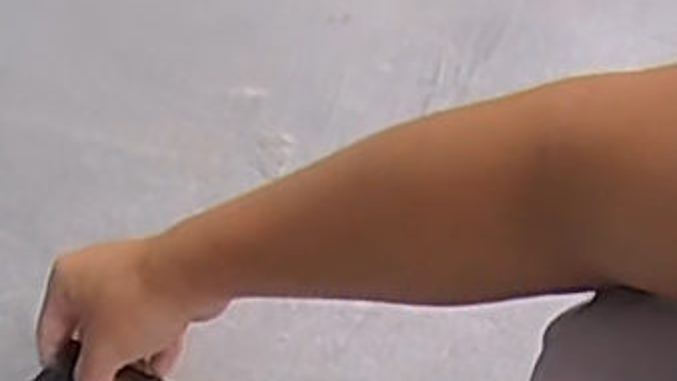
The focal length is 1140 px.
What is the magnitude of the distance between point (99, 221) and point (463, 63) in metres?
0.27

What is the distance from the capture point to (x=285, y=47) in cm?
77.2

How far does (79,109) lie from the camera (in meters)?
0.78

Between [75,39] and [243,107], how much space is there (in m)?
0.13

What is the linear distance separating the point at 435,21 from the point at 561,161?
1.314 ft

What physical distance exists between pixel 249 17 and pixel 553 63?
0.695 ft

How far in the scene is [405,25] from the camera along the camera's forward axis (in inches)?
30.71

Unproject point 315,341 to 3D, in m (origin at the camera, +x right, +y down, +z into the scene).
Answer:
(-0.014, 0.095, 0.727)

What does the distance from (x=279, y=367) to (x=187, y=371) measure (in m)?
0.06

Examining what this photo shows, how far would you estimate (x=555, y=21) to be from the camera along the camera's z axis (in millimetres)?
789

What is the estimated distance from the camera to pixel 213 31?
778 millimetres

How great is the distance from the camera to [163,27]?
78.8 centimetres

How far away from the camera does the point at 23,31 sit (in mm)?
797

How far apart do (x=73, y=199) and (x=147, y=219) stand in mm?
52

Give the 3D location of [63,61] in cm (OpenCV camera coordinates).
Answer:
(-19.0, -8.9, 78.9)

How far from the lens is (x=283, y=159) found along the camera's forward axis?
0.77 m

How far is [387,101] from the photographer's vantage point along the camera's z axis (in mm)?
773

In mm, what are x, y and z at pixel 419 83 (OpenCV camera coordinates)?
(55, -73, 775)
